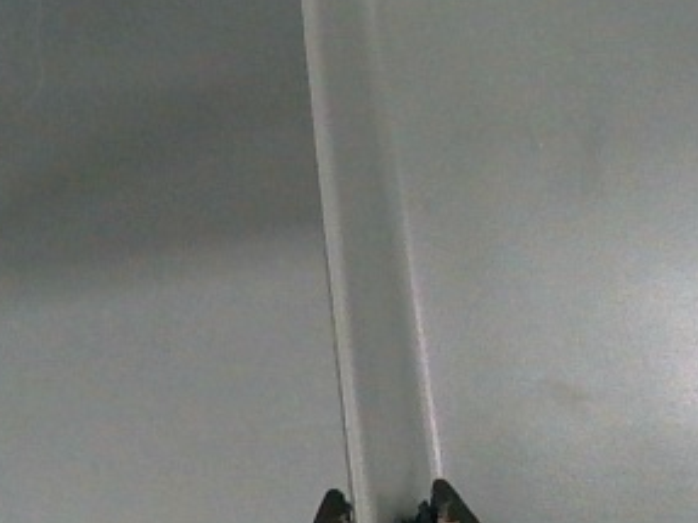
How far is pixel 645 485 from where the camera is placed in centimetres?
10.4

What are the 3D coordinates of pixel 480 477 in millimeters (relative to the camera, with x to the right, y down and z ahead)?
(14, 23, 105)

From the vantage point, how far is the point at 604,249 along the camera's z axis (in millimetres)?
118

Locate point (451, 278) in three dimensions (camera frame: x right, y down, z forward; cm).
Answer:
(1.2, 0.2, 11.6)

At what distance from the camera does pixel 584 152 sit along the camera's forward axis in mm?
125

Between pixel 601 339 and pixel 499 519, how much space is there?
0.02 metres

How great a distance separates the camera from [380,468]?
0.320ft

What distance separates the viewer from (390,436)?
0.10 metres

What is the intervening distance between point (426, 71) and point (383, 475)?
2.26 inches

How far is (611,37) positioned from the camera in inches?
5.23

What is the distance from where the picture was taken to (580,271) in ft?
0.38

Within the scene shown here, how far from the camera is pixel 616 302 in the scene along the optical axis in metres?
0.11

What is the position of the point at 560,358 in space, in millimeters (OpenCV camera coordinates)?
(24, 11, 111)

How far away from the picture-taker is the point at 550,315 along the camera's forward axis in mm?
114
